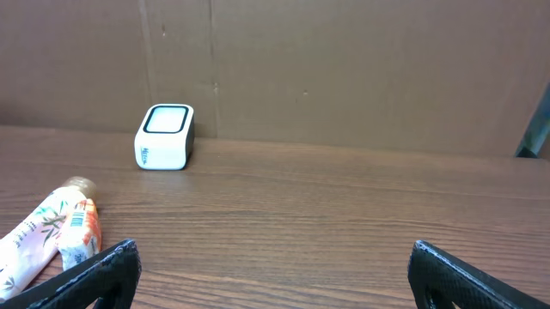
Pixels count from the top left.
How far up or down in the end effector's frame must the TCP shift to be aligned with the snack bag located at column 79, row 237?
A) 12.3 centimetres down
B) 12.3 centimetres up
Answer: A) 12.3 centimetres down
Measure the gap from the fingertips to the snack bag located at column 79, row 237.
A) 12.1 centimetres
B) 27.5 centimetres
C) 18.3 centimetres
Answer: B) 27.5 centimetres
